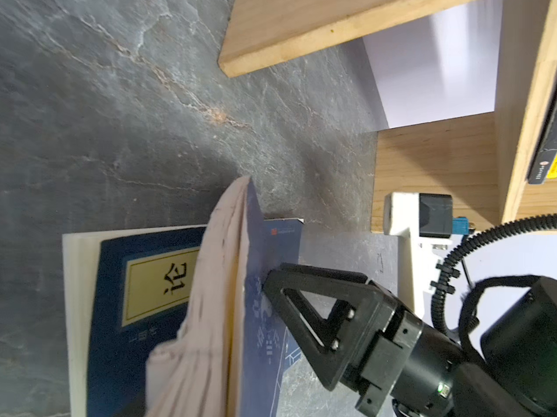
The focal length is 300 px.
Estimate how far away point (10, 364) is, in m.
0.118
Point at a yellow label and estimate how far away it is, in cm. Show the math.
Position in the image: (157, 278)
Edges: (154, 255), (165, 309)
Span in the image = √((165 - 154)² + (309 - 255)²) = 55 px
Real span ≈ 2.9 cm
Distance from the camera = focal length · real span / span in the image = 300 · 2.9 / 55 = 15.8 cm
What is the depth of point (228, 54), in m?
0.212
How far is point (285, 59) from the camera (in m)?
0.200
